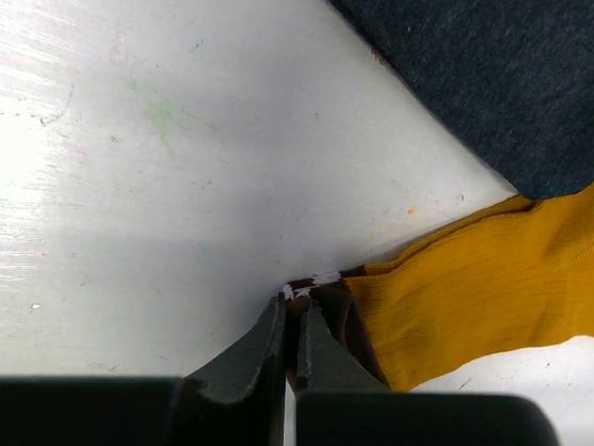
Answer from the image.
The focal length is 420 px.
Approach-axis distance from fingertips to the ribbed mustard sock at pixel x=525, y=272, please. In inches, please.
1.4 inches.

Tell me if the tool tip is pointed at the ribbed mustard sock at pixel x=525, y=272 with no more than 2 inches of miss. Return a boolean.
False

